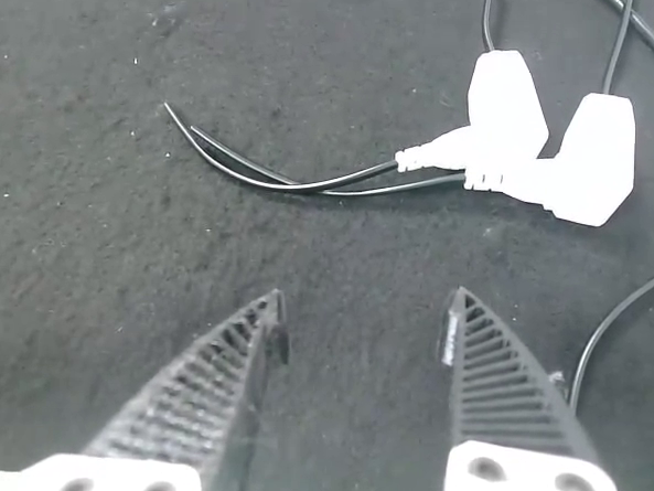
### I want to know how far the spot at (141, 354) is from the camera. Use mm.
roughly 198 millimetres

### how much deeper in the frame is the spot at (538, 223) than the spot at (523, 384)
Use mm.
roughly 106 millimetres

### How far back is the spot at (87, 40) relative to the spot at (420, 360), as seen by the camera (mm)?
roughly 74 millimetres

